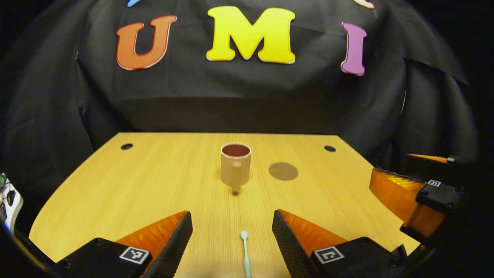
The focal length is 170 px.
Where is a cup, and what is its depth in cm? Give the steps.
Location: (235, 151)
Opposite edges: (221, 167), (249, 167)
Size in the image = 249 − 221 = 28 px
Real size ≈ 6.2 cm
Distance from the camera = focal length × real size ÷ size in the image = 170 × 6.2 ÷ 28 = 37.6 cm
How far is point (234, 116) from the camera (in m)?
0.639
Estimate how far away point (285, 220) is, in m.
0.122
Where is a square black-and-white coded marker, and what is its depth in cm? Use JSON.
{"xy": [135, 255], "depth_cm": 6.0}
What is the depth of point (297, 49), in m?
0.512
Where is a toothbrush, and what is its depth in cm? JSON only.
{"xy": [245, 234], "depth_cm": 26.5}
